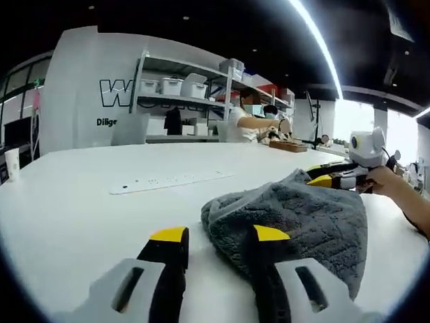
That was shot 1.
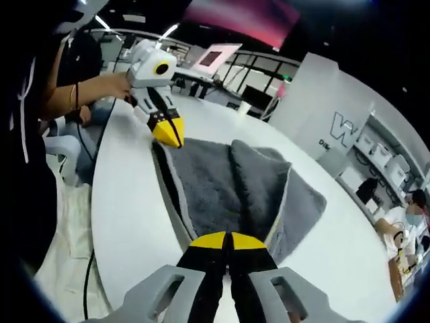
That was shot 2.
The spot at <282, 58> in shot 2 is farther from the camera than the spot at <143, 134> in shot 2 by 298.2 cm.
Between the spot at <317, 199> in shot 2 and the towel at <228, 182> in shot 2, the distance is 25.4 cm.
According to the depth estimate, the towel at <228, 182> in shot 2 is 21.6 cm from the camera.
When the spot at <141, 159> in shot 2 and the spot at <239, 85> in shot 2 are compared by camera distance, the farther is the spot at <239, 85> in shot 2.
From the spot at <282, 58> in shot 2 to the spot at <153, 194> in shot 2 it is 504.1 cm.
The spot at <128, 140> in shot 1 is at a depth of 155.1 cm.
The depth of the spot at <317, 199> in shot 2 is 30.0 cm.
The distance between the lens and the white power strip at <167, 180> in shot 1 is 30.4 cm.
